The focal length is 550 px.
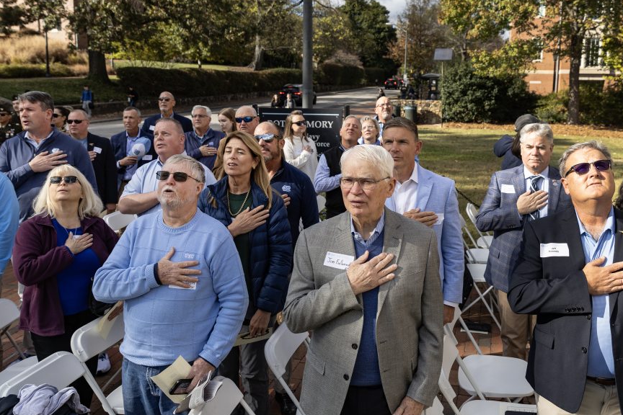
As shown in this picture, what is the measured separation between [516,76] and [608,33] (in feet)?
13.2

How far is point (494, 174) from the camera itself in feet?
13.8

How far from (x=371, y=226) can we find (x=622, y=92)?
27.3 meters

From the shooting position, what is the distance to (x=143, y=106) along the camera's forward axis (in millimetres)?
32229

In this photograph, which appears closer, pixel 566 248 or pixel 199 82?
pixel 566 248

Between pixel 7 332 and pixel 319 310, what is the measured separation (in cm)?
348

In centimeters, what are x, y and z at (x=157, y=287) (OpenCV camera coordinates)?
(-77, 40, 277)

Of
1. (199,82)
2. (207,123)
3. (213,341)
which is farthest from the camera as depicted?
(199,82)

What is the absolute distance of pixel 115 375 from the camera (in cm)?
416

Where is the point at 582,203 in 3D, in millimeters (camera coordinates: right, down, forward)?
(1270, -19, 2536)

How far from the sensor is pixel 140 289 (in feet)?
8.91

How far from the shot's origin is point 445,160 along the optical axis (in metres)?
15.9

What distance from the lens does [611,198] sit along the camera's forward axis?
2506mm

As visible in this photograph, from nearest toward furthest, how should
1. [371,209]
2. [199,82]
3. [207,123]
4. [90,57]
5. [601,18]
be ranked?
1. [371,209]
2. [207,123]
3. [601,18]
4. [90,57]
5. [199,82]

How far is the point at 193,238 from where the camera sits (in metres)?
2.84

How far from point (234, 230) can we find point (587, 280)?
1.99 meters

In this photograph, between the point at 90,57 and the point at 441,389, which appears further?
the point at 90,57

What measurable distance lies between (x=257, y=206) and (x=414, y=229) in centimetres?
138

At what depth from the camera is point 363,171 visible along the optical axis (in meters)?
2.34

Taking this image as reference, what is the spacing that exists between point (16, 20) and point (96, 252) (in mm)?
29429

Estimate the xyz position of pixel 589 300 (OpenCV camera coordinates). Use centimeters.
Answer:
(123, 41, 241)

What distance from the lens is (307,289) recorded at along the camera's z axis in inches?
97.9

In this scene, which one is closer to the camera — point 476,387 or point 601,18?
point 476,387
